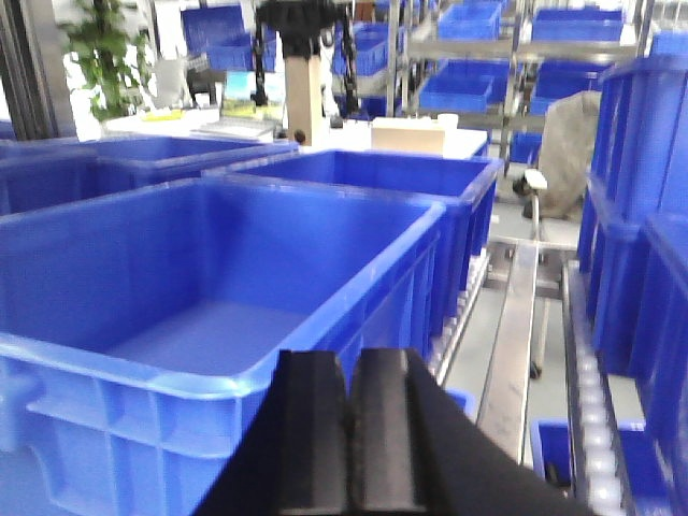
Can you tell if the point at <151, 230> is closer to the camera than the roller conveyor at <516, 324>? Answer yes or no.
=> yes
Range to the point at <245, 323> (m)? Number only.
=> 0.615
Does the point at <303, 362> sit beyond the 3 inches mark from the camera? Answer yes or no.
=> yes
